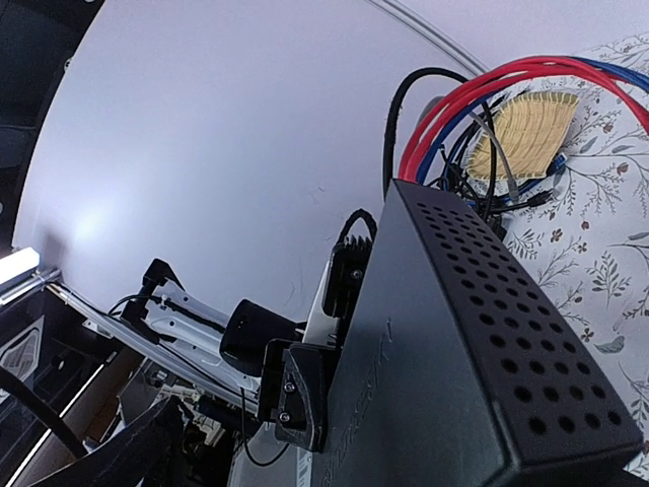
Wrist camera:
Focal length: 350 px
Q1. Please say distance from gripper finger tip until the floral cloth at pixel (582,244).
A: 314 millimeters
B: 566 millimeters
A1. A: 314 millimeters

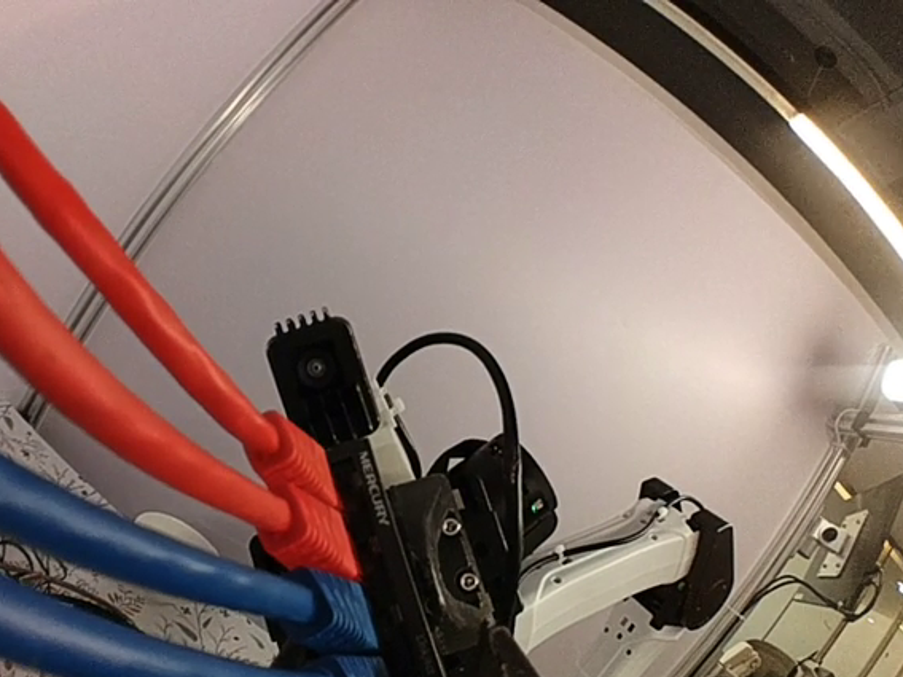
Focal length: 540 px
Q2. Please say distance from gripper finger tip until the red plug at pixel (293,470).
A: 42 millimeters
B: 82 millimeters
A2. A: 42 millimeters

